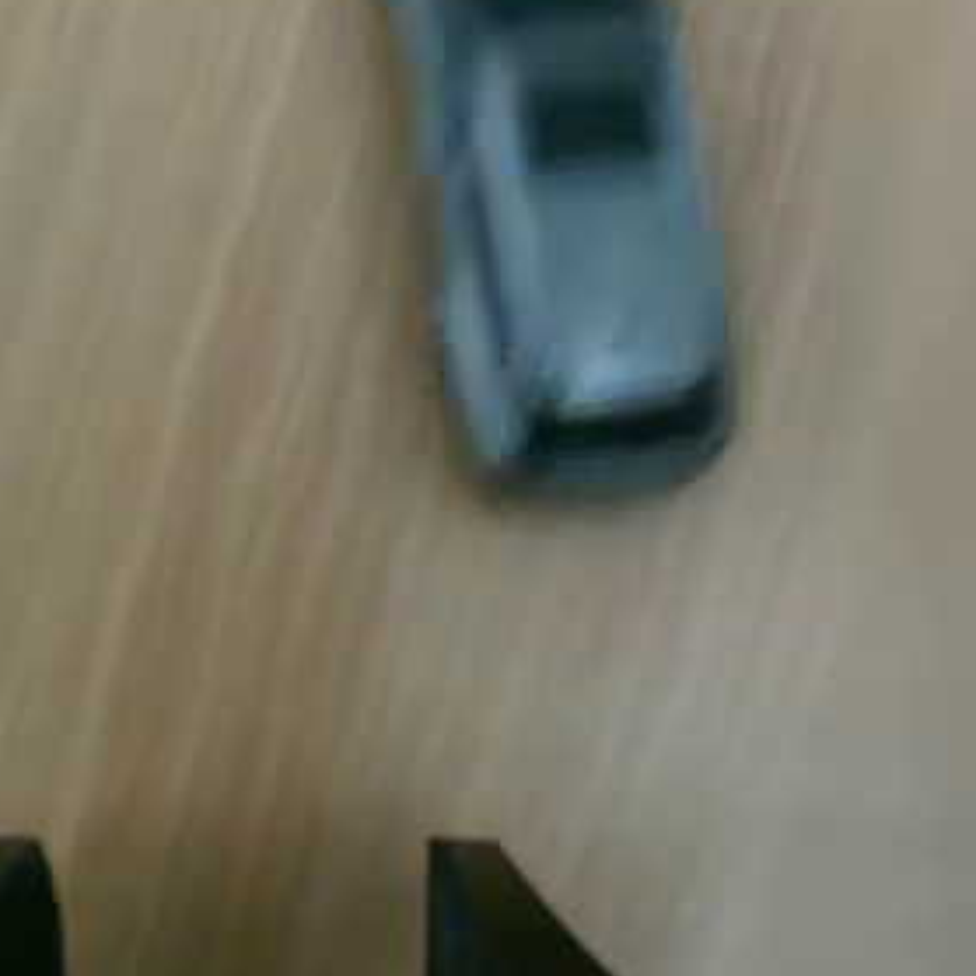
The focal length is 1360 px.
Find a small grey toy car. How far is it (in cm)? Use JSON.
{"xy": [578, 246], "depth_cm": 12.4}
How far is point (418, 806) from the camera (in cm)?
13.8
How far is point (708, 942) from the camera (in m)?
0.140
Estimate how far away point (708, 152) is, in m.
0.145
